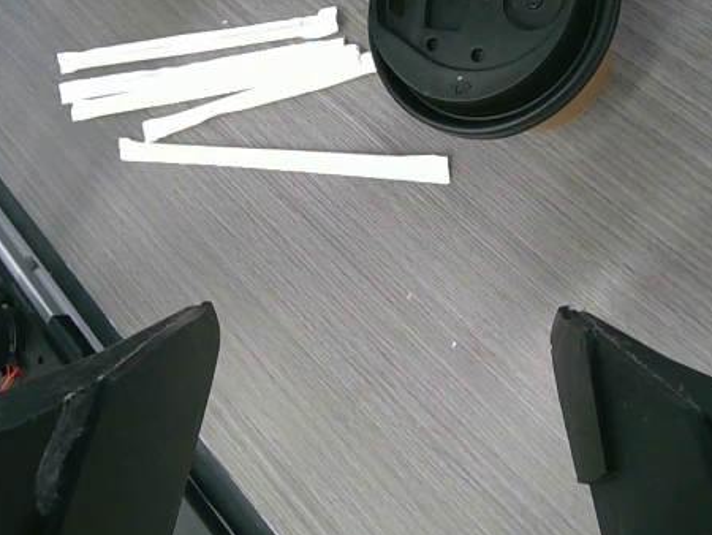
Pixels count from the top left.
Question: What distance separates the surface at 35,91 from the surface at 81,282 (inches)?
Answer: 5.9

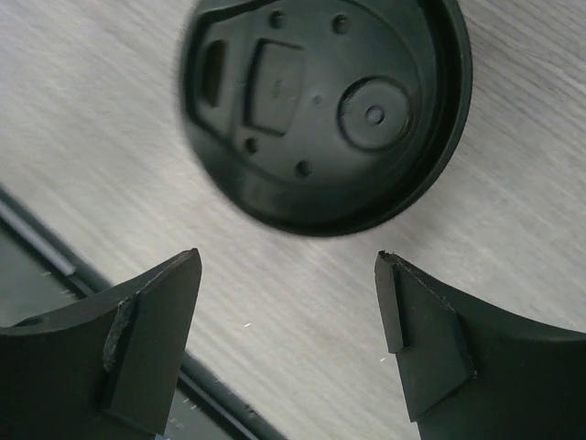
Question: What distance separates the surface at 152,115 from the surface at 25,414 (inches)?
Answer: 8.0

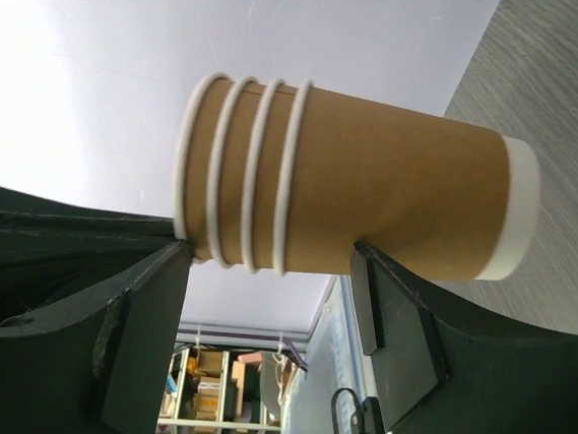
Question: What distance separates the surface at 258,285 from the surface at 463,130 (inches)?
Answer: 20.4

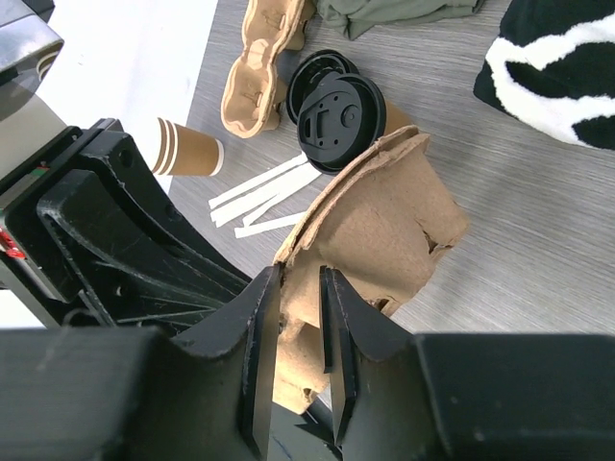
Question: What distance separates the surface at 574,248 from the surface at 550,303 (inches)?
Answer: 1.8

